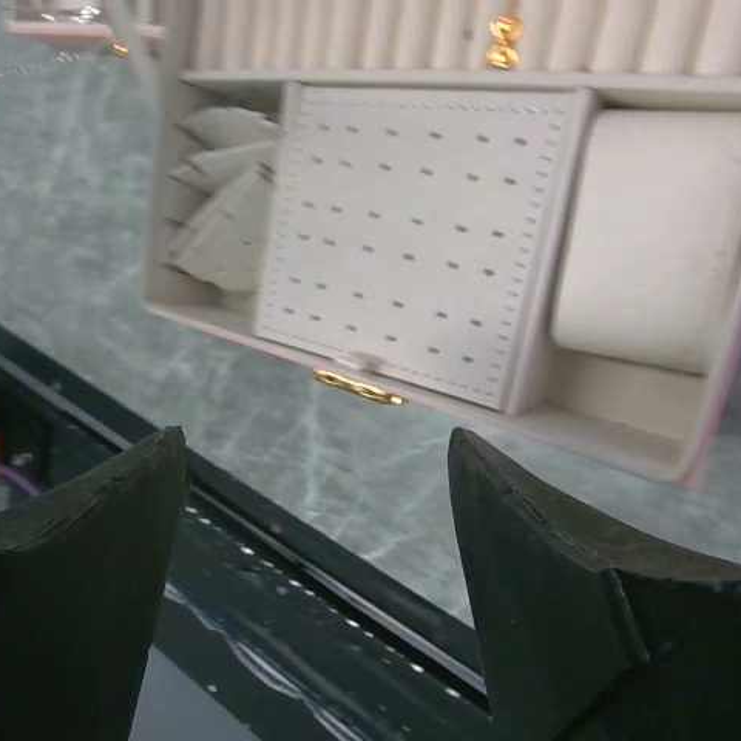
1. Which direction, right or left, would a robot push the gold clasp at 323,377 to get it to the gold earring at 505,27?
right
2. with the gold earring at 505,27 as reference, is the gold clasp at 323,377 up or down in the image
down
